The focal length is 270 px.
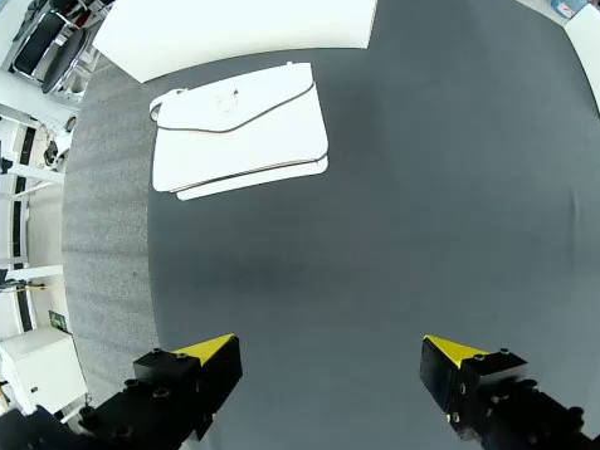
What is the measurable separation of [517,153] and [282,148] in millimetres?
340

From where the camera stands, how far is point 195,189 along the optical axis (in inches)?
13.02

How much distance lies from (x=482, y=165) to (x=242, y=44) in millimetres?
371

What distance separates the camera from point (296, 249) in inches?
12.59

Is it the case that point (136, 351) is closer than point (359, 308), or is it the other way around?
point (359, 308)

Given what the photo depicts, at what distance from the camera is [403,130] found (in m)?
0.313

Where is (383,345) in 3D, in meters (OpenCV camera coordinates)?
(0.103, 0.151, 0.300)

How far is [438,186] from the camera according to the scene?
0.303 metres

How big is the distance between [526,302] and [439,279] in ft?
0.537

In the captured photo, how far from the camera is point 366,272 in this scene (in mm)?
308

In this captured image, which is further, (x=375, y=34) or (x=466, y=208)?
(x=375, y=34)

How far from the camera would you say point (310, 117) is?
262 mm

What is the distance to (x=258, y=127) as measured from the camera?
0.266m

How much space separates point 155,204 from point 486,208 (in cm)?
46.2

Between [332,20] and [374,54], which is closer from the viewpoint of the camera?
[332,20]

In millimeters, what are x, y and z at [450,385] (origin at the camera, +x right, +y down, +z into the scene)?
(53, 57, 71)

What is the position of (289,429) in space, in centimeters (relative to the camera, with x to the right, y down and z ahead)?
(-2.4, 29.8, 30.7)

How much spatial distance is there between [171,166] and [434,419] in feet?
1.621

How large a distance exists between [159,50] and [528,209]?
1.905 ft

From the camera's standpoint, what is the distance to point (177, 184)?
270 mm

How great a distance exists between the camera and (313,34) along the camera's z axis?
28.9cm
